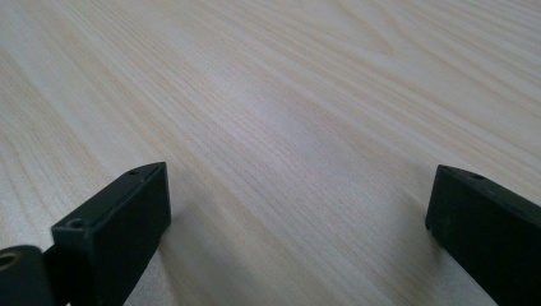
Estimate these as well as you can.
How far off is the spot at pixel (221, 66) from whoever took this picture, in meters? approx. 0.131 meters
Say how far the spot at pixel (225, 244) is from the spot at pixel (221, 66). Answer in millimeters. approx. 81 millimeters
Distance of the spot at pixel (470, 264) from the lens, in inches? approx. 2.8 inches
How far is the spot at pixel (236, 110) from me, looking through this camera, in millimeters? approx. 120 millimeters
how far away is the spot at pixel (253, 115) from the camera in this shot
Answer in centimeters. approx. 11.9 centimeters
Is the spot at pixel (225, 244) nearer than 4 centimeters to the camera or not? nope
